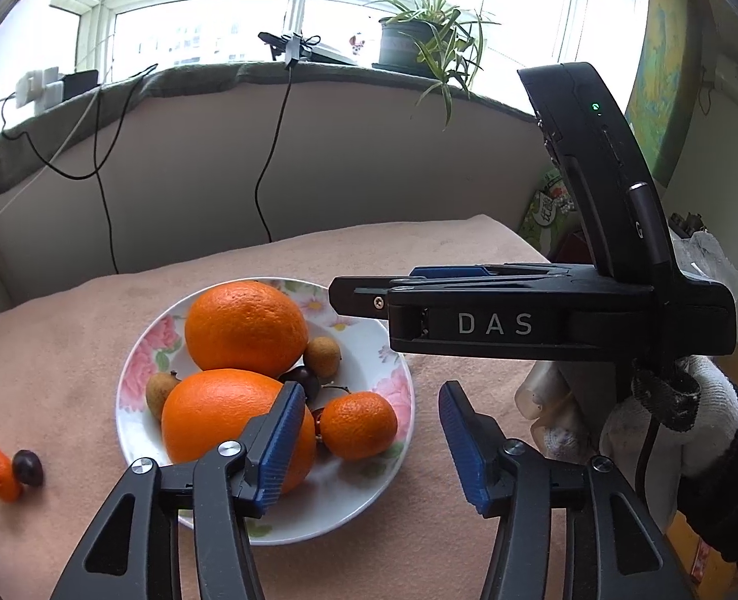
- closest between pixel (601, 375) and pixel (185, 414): Pixel (601, 375).
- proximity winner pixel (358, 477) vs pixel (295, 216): Pixel (358, 477).
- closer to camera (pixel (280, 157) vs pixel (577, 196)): Pixel (577, 196).
